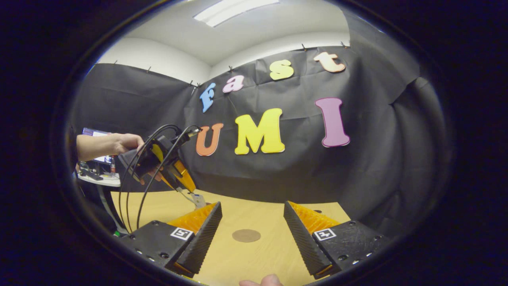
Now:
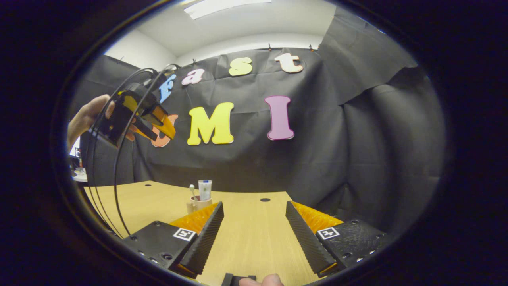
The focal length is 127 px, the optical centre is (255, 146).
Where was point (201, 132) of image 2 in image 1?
[249, 141]
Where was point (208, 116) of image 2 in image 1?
[256, 124]
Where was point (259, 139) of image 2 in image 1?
[313, 147]
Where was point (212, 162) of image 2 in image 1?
[262, 172]
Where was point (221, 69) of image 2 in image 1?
[261, 74]
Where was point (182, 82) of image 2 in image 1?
[223, 89]
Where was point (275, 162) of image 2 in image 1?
[331, 172]
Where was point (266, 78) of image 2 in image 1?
[310, 80]
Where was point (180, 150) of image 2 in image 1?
[228, 160]
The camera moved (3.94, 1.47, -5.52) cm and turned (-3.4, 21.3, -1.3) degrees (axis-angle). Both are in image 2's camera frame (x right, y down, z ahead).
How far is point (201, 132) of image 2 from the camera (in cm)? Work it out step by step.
Match in image 1: (249, 141)
Lens distortion: small
Corrected for the turn = (249, 141) rotated by (3.4, -21.3, 1.3) degrees = (199, 132)
Shift in x = 199 − 201 = -2 px, too small to triangulate
Depth ≈ 83.9 cm
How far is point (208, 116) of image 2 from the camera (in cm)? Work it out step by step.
Match in image 1: (256, 124)
Lens distortion: too large to triangulate
Depth ≈ 85.2 cm
